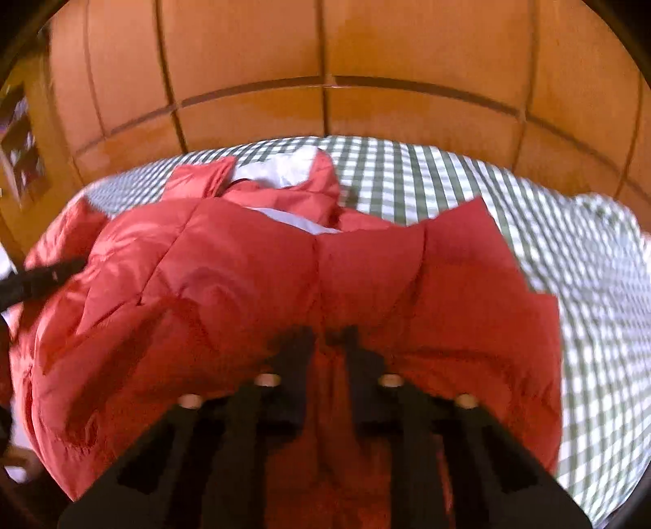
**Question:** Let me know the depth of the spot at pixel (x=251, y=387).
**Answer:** 68 mm.

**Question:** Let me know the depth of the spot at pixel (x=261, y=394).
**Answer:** 66 mm.

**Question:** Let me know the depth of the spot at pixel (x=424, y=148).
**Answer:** 395 mm.

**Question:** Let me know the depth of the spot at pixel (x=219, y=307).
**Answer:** 114 mm.

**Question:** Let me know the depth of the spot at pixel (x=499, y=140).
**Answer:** 355 mm.

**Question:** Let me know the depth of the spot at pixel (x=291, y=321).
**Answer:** 120 mm.

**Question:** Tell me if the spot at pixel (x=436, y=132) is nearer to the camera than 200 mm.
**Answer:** No.

